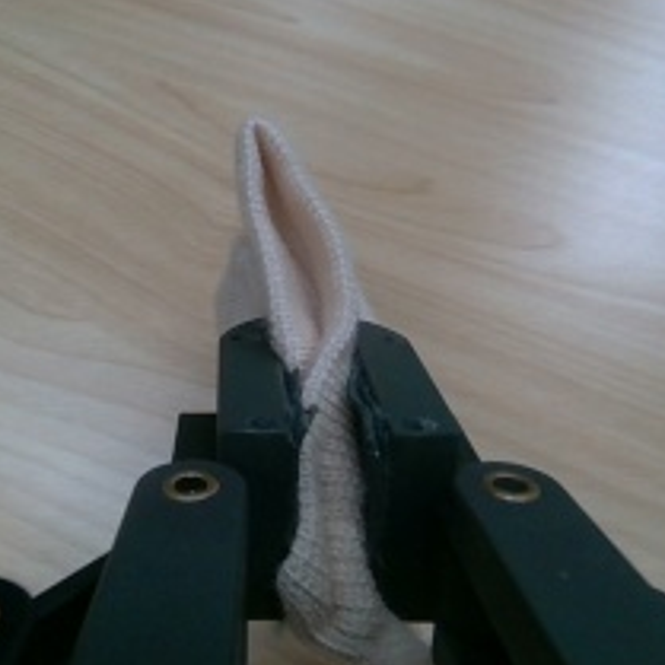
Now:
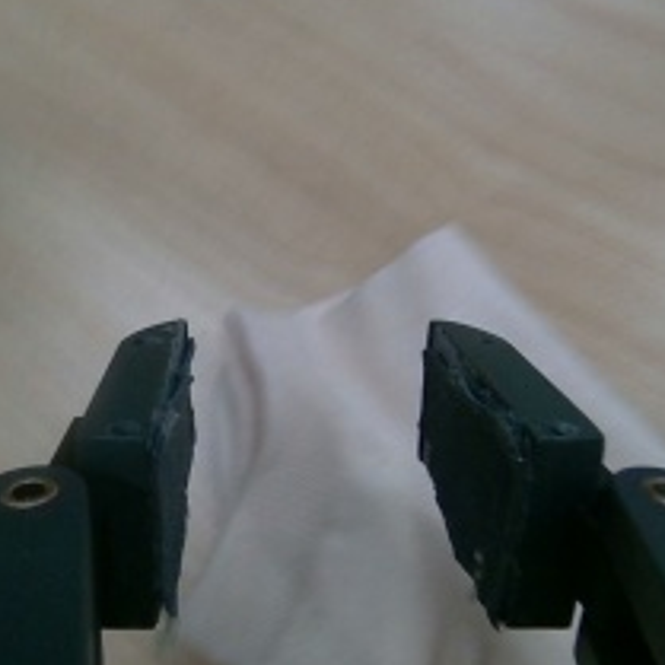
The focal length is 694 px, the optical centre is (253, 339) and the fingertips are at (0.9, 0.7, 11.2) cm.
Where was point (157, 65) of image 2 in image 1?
out of view
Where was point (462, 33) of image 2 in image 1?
[193, 77]
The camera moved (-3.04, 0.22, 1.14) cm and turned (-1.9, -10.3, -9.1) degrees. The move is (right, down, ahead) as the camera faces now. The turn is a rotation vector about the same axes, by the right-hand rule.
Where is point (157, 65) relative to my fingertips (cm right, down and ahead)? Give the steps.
Same point in image 1: out of view, so can't triangulate
Depth ≈ 22.2 cm
Right of the camera = (x − centre x) × depth ÷ focal length = (157 − 253) × 22.2 ÷ 694 = -3.1 cm
Down from the camera = (y − centre y) × depth ÷ focal length = (65 − 339) × 22.2 ÷ 694 = -8.8 cm
Offset = (right, down, depth) − fingertips = (-3.1, -8.8, 22.2) − (0.9, 0.7, 11.2) = (-4.0, -9.5, 11.0) cm
Between the fingers? no
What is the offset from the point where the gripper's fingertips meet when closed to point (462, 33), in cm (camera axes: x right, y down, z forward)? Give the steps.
Same point in image 1: (193, 77)
Lens distortion: small
Without the rotation = (193, 77) rotated by (1.9, 10.3, 9.1) degrees = (363, 52)
Disparity in x = 363 − 462 = -99 px
Pixels from centre = 363 − 253 = 110 px
Depth = (focal length × move right − pixels from centre × move ahead) ÷ disparity = (694 × (-3.04) − 110 × 1.14) ÷ (-99) = (-2109.76 − 125.4) ÷ (-99) = -2235.16 ÷ (-99) = 22.6 cm
Right of the camera ≈ 6.9 cm
Down from the camera ≈ -10.1 cm
Offset = (right, down, depth) − fingertips = (6.9, -10.1, 22.6) − (0.9, 0.7, 11.2) = (6.0, -10.8, 11.4) cm
Between the fingers? no
